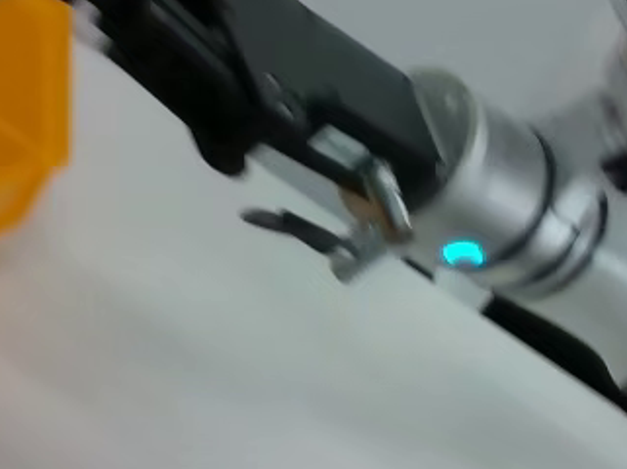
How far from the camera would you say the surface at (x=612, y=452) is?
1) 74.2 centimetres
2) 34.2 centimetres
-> 1) 74.2 centimetres
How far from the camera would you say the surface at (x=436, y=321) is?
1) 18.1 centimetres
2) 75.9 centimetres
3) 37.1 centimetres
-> 2) 75.9 centimetres
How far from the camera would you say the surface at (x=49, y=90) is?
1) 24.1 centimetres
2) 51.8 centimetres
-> 2) 51.8 centimetres
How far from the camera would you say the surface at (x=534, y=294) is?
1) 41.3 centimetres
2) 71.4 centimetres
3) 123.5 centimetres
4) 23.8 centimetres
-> 1) 41.3 centimetres
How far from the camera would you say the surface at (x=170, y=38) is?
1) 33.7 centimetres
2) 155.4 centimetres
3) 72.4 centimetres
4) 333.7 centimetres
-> 1) 33.7 centimetres
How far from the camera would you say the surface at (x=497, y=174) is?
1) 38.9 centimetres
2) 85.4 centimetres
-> 1) 38.9 centimetres
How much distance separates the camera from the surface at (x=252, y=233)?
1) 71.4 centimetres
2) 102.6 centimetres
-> 1) 71.4 centimetres
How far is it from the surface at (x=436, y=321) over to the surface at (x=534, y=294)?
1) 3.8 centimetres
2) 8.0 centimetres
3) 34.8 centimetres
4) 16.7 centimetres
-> 3) 34.8 centimetres
